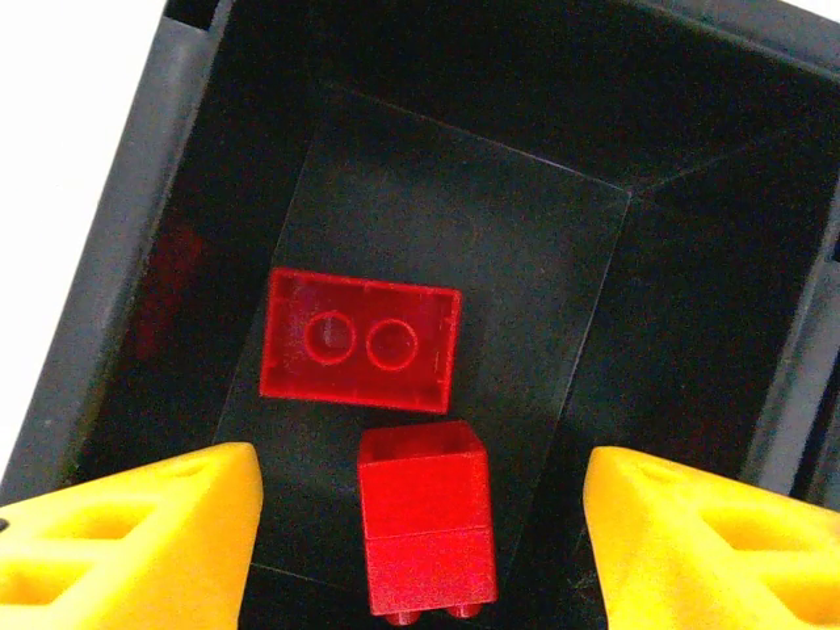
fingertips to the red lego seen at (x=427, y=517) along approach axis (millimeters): 16
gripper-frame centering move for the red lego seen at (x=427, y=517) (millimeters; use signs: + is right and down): (1, 32)
